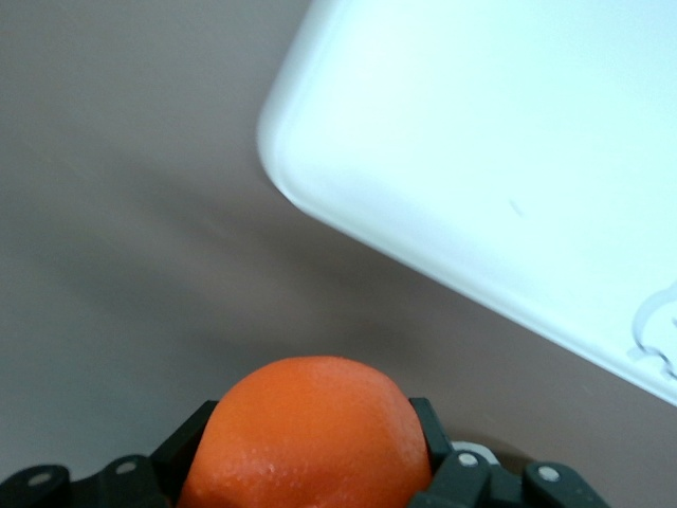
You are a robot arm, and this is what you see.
orange pixel	(x=313, y=429)
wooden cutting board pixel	Wooden cutting board not visible.
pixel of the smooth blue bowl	No smooth blue bowl in this image.
